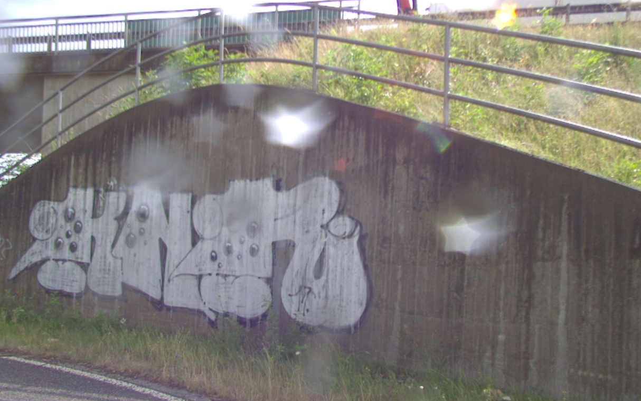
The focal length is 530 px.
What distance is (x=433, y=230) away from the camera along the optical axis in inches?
233

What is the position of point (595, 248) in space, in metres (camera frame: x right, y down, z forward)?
(2.48, 0.42, 4.97)

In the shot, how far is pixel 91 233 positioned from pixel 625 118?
841 centimetres

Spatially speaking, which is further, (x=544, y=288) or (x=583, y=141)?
(x=583, y=141)

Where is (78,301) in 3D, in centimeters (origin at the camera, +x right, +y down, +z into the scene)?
(-423, 170, 883)

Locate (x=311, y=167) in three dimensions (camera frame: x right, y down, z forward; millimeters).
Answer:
(-125, -408, 6886)

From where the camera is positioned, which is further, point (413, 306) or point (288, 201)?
point (288, 201)

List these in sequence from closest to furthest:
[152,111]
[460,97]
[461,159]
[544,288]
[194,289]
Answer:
[544,288] < [461,159] < [460,97] < [194,289] < [152,111]

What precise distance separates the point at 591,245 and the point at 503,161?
114 centimetres

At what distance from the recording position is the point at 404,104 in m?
6.86

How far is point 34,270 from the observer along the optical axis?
922 cm

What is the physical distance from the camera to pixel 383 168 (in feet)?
20.8

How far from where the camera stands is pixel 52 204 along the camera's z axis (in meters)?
9.24

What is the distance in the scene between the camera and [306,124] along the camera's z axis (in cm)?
706

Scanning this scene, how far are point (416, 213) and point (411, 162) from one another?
0.58 metres

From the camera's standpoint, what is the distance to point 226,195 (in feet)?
25.1

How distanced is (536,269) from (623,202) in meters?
0.93

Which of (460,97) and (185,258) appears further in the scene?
(185,258)

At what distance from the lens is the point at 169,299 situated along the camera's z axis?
313 inches

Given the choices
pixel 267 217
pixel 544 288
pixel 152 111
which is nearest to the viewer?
pixel 544 288

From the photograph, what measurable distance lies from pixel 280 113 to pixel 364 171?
5.18 ft

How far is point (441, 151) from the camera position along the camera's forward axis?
5984 mm

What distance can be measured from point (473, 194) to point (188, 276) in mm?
4376
